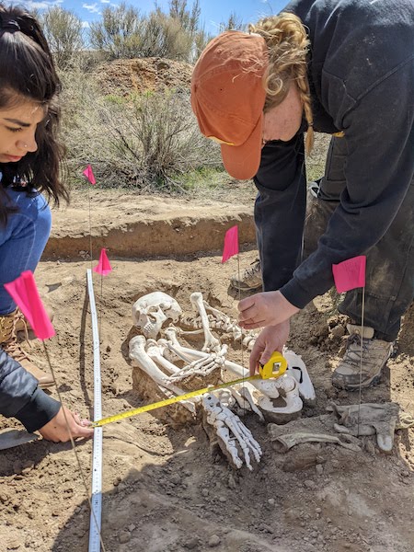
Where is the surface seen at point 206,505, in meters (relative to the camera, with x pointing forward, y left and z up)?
(2.25, 0.00, -0.94)

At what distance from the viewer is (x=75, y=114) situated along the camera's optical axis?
24.9ft

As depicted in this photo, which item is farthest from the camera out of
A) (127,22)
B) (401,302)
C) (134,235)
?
(127,22)

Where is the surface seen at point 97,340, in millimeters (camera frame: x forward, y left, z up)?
(3207, 641, -378)

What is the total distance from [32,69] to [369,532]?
226 centimetres

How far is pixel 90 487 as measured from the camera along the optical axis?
7.58 ft

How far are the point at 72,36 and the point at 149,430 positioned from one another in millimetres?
11707

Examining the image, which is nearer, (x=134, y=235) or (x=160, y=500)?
(x=160, y=500)

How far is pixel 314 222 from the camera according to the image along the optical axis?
3.28 m

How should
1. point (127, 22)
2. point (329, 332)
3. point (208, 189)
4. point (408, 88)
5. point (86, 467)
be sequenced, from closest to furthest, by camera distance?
point (408, 88), point (86, 467), point (329, 332), point (208, 189), point (127, 22)

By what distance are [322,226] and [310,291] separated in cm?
120

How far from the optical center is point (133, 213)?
15.4ft

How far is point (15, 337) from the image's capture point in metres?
3.10

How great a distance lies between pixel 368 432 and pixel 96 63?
38.2 feet

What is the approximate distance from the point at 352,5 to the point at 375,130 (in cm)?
44

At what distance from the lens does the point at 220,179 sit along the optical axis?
19.9 feet

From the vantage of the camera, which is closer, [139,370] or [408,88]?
[408,88]

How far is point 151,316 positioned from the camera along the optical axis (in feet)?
11.0

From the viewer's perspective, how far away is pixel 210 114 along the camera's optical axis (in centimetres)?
188

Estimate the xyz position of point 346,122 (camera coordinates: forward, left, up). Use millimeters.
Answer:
(2008, -509, 559)

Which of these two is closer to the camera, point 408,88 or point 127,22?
point 408,88

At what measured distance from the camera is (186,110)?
7953mm

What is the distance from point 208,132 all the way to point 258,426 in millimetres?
1467
